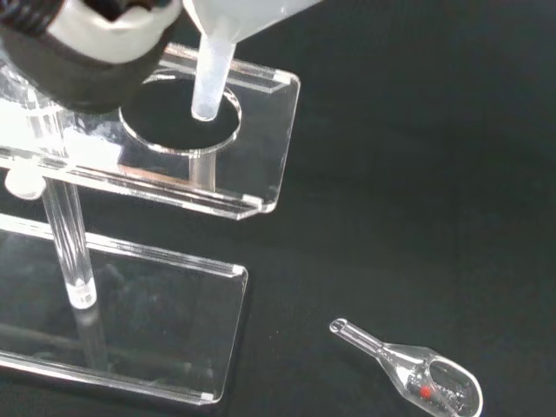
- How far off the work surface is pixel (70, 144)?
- 18.3 centimetres.
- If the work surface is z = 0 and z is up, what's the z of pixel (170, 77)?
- 18.5 centimetres.
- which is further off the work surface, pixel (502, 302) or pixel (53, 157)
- Pixel (53, 157).
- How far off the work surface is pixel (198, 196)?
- 18.2 centimetres.
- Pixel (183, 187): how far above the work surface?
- 18.3 centimetres.
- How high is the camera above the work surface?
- 32.8 centimetres.
